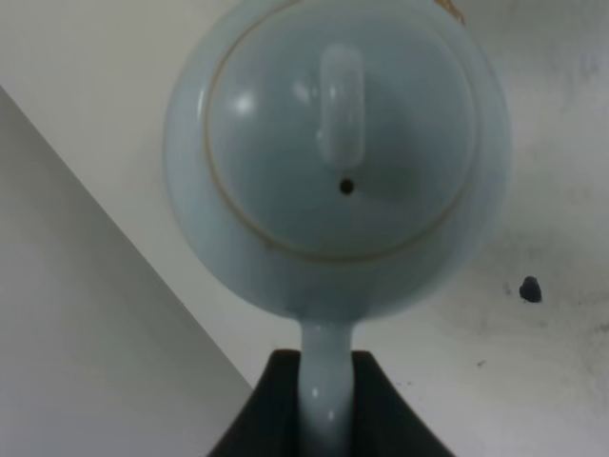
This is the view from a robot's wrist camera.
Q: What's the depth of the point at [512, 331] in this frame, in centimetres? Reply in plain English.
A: 23.4 cm.
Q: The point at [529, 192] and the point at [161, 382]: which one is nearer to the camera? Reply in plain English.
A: The point at [529, 192], by the look of it.
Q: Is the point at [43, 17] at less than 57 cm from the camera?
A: yes
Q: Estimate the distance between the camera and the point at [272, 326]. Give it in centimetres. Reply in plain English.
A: I'd say 31.3 cm.
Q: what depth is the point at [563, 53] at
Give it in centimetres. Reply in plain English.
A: Maybe 17.2 cm.
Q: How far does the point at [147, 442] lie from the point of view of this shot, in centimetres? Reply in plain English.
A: 35.7 cm from the camera.
